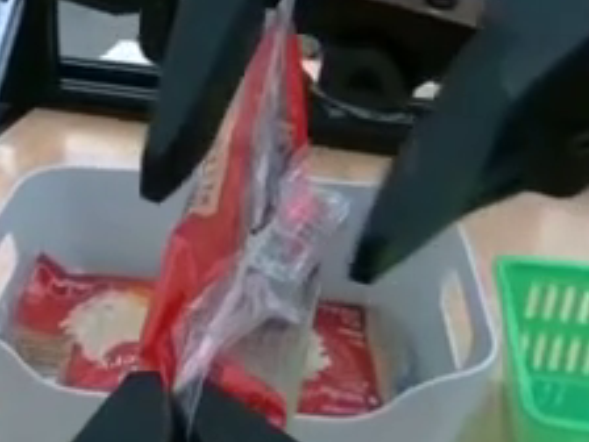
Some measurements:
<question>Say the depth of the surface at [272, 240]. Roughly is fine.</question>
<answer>Maybe 12 cm.</answer>
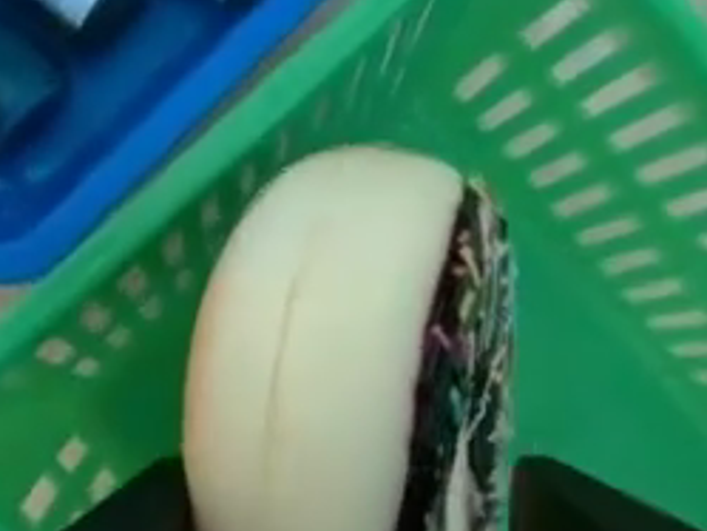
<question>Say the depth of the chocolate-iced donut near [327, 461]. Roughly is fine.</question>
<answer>Maybe 9 cm.</answer>
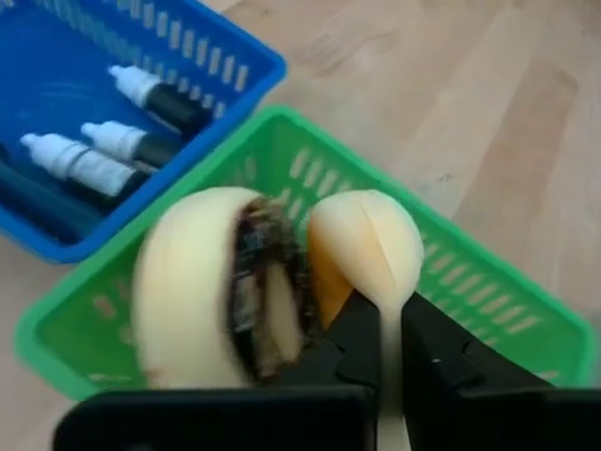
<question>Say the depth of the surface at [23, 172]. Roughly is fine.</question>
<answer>Maybe 18 cm.</answer>
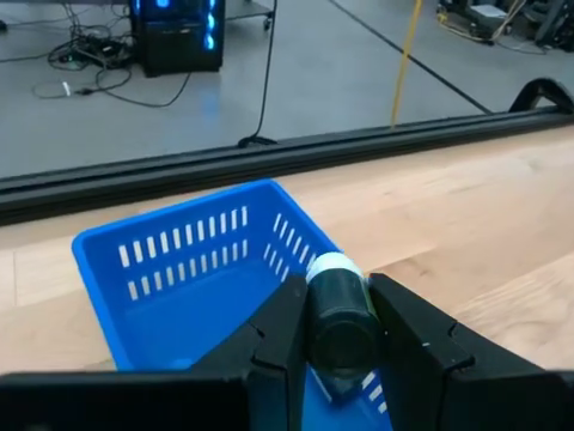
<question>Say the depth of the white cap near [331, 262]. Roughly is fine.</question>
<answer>Maybe 11 cm.</answer>
